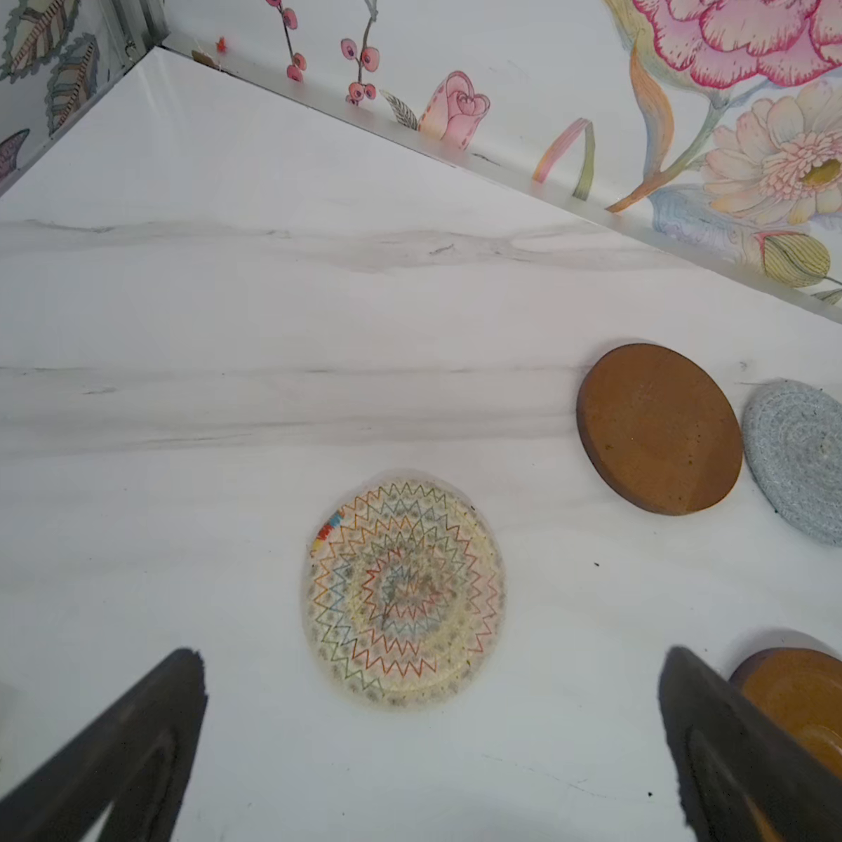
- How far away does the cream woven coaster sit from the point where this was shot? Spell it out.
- Twenty-four centimetres.
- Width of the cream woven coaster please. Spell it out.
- Ten centimetres.
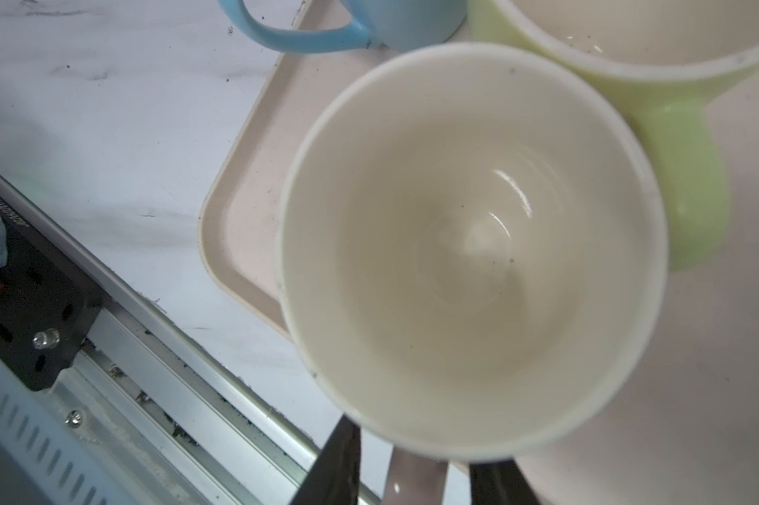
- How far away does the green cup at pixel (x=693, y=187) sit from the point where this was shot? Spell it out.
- Seven centimetres.
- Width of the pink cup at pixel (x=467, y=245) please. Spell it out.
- Eight centimetres.
